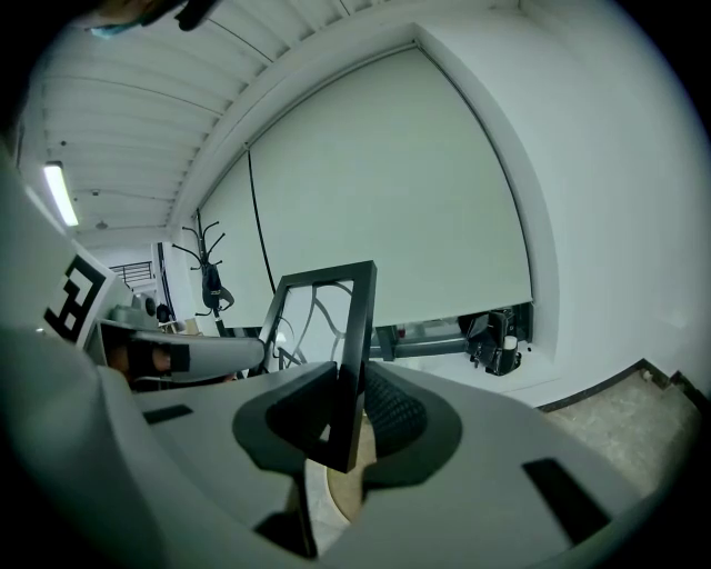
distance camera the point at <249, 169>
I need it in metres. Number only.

1.271

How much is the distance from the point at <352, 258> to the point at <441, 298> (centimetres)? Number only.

55.3

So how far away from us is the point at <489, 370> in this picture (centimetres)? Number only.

65.5

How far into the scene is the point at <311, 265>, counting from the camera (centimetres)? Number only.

113.5

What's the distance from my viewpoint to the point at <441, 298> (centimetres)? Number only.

83.4

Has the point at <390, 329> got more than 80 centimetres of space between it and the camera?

Yes.

